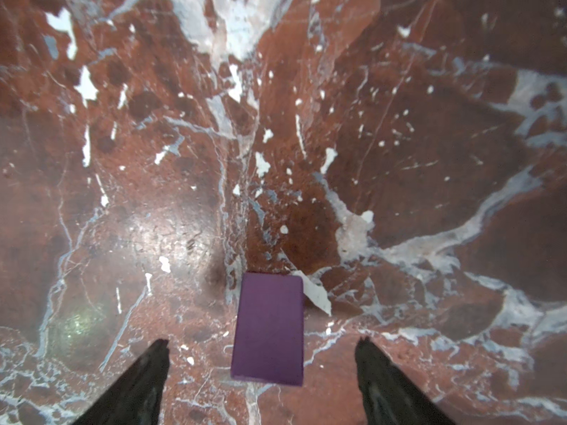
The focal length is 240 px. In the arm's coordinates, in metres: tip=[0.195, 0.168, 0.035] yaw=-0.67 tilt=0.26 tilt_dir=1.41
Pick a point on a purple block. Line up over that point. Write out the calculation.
Purple block: at (268, 319)
Spot straight below the gripper: (257, 344)
Gap right in the picture ≈ 0.003 m
Gap up in the picture ≈ 0.005 m
Picture right, in the arm's axes = (cos(yaw), sin(yaw)) = (cos(-0.67), sin(-0.67)) = (0.784, -0.621)
Picture up, in the arm's axes = (-sin(yaw), cos(yaw)) = (0.621, 0.784)
Move = gap right × picture right + gap up × picture up = 0.003 × (0.784, -0.621) + 0.005 × (0.621, 0.784) = (0.005, 0.002) m
Goal = tip + move = (0.195, 0.168) + (0.005, 0.002) = (0.200, 0.170) m
Distance to move = √(0.005² + 0.002²) = 0.005 m
Lined up to begin with (within 0.02 m)? 0.005 < 0.02, so yes
